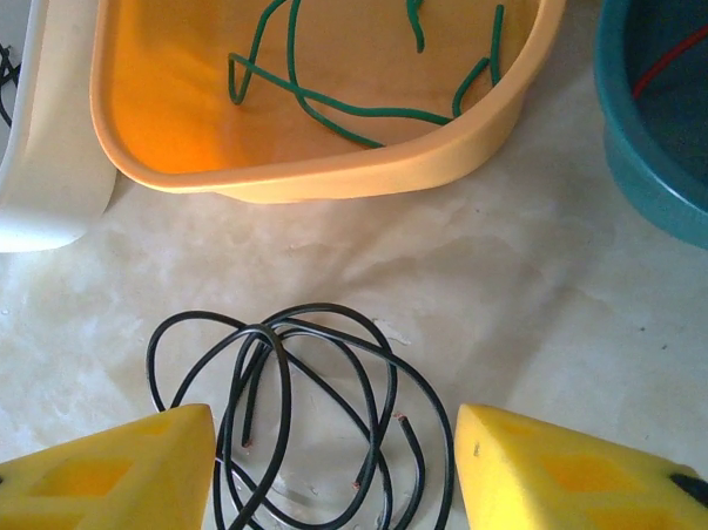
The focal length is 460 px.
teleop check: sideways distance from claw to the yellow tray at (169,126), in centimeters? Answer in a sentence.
The lateral move that lines the hand up with the yellow tray at (169,126) is 7.0 cm left.
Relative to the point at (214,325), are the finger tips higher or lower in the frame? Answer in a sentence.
In the frame, the finger tips appear lower than the point at (214,325).
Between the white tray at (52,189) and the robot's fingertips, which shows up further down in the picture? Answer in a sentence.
The robot's fingertips are further down in the picture.
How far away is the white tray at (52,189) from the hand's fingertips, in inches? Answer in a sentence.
The separation between the fingertips and the white tray at (52,189) measures 7.2 in.
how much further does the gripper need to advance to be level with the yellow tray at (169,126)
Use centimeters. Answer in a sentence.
In the pointing direction, the distance still to close between the jaws and the yellow tray at (169,126) is 13.4 cm.
